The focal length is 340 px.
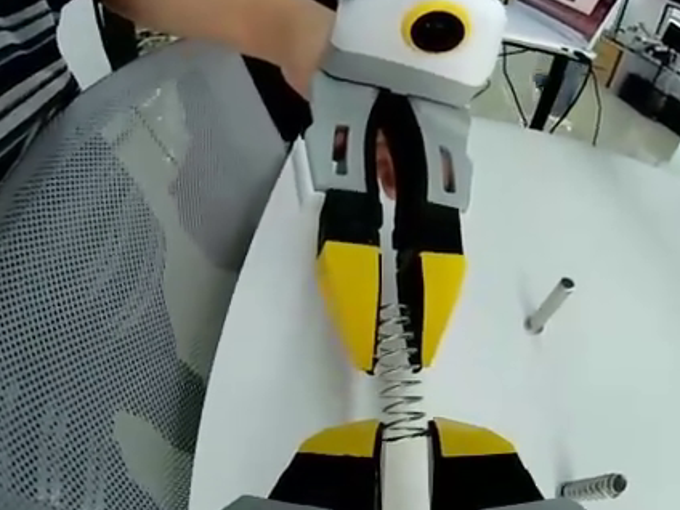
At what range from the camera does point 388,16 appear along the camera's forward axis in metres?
0.11

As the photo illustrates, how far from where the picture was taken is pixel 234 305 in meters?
0.25

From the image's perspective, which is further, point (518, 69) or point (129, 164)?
point (518, 69)

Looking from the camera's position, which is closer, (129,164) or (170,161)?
(129,164)

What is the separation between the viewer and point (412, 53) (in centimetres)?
12.6

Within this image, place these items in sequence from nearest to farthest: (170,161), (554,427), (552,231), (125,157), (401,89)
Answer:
(401,89) < (554,427) < (125,157) < (170,161) < (552,231)

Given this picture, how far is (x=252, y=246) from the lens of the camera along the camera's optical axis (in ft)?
0.95

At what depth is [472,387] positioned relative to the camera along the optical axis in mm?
201

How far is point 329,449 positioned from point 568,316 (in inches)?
9.53

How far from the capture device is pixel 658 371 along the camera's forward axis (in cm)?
18.6

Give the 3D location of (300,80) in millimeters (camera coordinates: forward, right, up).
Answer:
(190, -27, 106)

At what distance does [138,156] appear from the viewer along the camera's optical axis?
0.736 ft

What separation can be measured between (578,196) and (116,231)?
0.47 meters

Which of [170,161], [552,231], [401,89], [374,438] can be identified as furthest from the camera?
[552,231]

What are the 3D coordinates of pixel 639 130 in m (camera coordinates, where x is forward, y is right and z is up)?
(2.613, 3.368, 1.559)

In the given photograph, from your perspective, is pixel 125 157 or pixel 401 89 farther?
pixel 125 157

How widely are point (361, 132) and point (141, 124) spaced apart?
0.638 feet

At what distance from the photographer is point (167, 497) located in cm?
16.5

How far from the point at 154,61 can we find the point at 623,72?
5412 millimetres

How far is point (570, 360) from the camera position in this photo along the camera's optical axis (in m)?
0.21

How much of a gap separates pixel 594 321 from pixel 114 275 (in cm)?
37.7

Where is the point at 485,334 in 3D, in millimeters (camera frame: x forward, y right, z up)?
(227, 105, -58)

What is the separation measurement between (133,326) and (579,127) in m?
3.37
